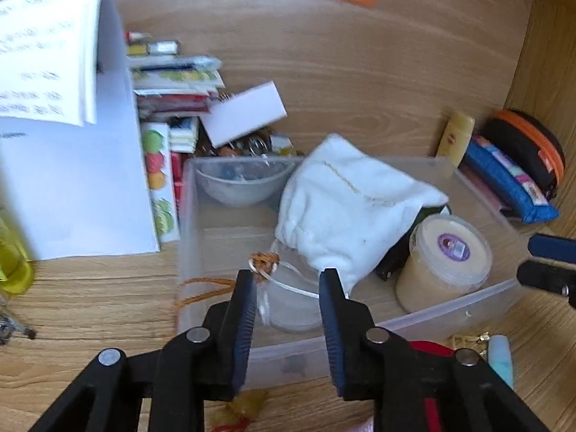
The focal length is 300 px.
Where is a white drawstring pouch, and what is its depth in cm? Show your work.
Pixel: (347, 206)
Edge pixels: (285, 186), (368, 273)
Apparent size = √((368 − 285)² + (273 − 186)²) = 120 px
Physical size ≈ 7.8 cm
Distance = focal length × physical size / apparent size = 300 × 7.8 / 120 = 19.5 cm
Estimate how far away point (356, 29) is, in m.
0.293
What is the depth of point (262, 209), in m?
0.278
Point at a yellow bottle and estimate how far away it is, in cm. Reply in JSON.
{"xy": [455, 139], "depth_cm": 38.4}
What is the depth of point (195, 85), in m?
0.190
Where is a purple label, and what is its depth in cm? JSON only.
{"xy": [453, 247], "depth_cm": 19.5}
